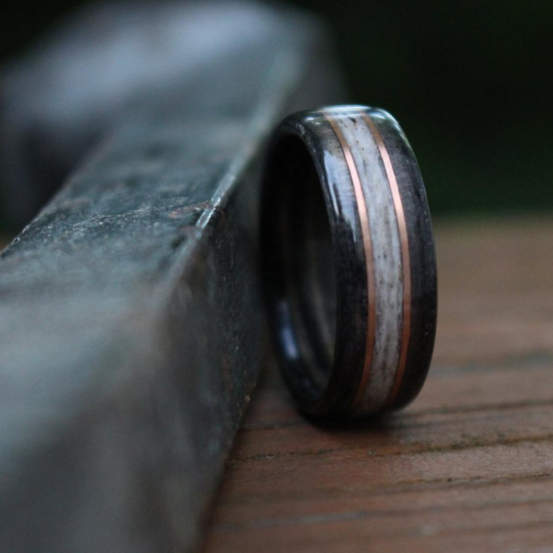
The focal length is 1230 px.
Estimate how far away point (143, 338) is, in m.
0.078
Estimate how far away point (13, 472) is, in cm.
7.0
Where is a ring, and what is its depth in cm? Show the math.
Pixel: (349, 260)
Endpoints: (338, 106), (360, 415)
Size in pixels = √((360 − 338)² + (415 − 106)²) = 310 px
Real size ≈ 2.3 cm
Depth = focal length × real size ÷ size in pixels = 1230 × 2.3 ÷ 310 = 9.1 cm
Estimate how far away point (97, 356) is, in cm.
7.6
